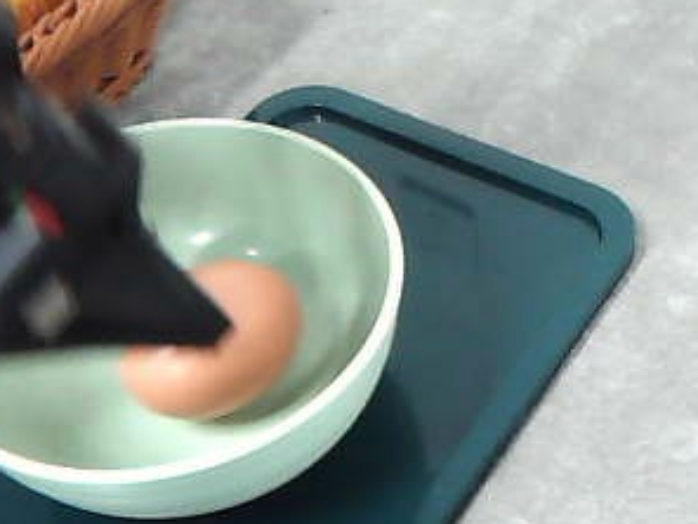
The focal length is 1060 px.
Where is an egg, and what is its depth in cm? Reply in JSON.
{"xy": [215, 378], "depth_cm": 30.1}
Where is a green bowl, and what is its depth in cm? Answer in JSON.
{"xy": [232, 187], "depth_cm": 33.3}
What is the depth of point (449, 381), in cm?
34.4
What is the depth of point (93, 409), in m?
0.322
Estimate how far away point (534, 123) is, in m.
0.422
